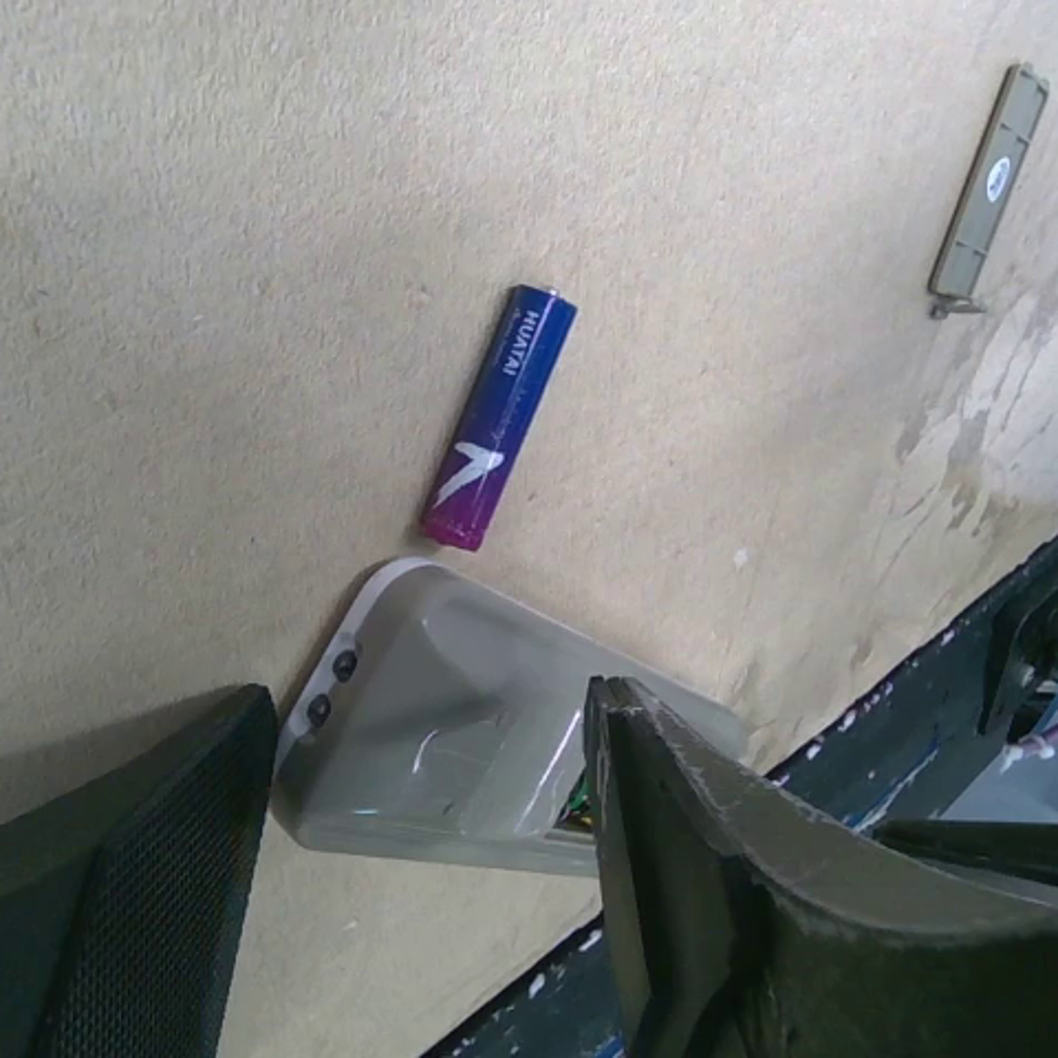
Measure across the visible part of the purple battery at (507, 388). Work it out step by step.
True size ≈ 4.3 cm
Endpoints: (445, 544), (547, 291)
Size in the image = √((547 − 445)² + (544 − 291)²) = 273 px
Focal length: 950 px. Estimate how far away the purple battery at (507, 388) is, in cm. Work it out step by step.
Depth = focal length × true size ÷ size in the image = 950 × 4.3 ÷ 273 = 15.0 cm
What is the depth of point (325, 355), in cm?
13.3
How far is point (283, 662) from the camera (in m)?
0.150
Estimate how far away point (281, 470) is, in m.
0.136
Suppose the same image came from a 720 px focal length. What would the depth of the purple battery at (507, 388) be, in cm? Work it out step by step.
Depth = focal length × true size ÷ size in the image = 720 × 4.3 ÷ 273 = 11.3 cm
